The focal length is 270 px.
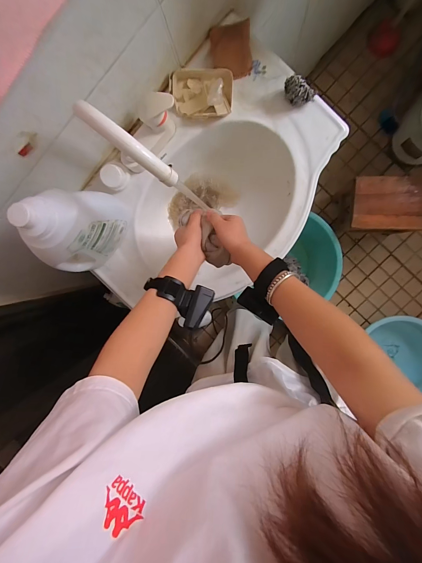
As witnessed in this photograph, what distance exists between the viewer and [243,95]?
579 mm

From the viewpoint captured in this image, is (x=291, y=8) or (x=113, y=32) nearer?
(x=113, y=32)

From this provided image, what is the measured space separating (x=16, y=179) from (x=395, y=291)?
1.476 m

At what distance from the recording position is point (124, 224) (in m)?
0.584

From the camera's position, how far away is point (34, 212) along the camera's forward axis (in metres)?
0.372

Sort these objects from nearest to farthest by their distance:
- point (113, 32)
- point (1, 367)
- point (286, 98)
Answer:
point (113, 32) < point (286, 98) < point (1, 367)

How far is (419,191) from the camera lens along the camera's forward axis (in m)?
1.049

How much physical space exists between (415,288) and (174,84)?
1332 mm

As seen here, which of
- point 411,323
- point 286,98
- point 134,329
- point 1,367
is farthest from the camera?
point 411,323

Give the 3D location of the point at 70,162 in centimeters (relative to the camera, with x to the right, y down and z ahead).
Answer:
(-29.8, -25.2, 58.1)

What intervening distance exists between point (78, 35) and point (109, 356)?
0.431 metres

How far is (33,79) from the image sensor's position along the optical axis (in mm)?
379

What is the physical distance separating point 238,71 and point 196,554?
2.350 feet

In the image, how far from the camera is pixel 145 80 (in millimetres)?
529

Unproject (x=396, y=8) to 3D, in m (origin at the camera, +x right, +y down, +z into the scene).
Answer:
(0.750, -1.108, 1.109)

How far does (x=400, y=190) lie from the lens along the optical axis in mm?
982

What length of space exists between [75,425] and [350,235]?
1.328 meters

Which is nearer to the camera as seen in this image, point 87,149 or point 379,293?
point 87,149

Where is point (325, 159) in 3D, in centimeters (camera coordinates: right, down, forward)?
(23.5, -25.0, 56.2)

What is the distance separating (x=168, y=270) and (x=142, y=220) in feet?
0.871

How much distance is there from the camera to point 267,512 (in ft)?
0.608

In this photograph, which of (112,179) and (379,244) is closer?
(112,179)

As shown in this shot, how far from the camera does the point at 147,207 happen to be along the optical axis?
0.640 meters
